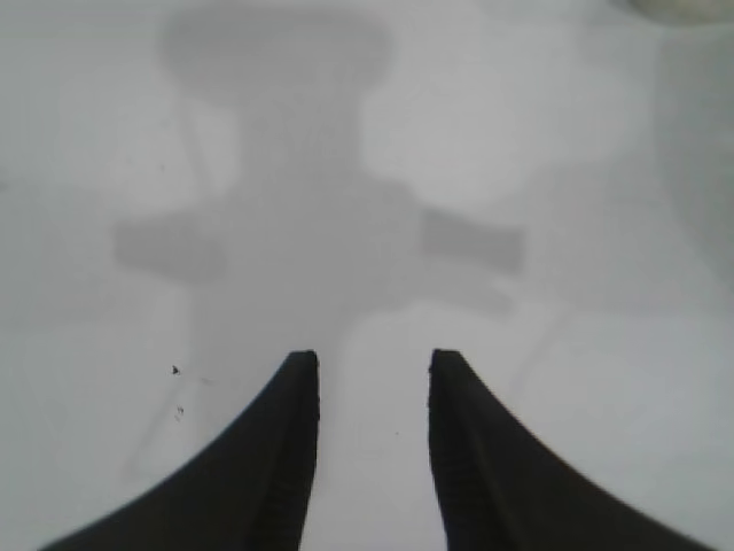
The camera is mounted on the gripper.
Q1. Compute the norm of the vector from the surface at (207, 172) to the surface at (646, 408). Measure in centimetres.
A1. 22.2 cm.

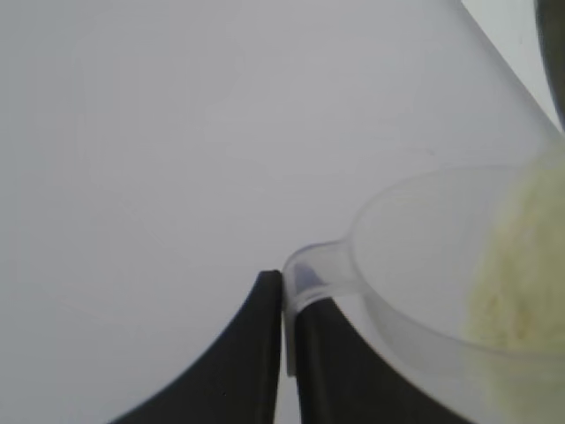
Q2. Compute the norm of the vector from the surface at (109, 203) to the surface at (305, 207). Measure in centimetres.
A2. 18.3 cm.

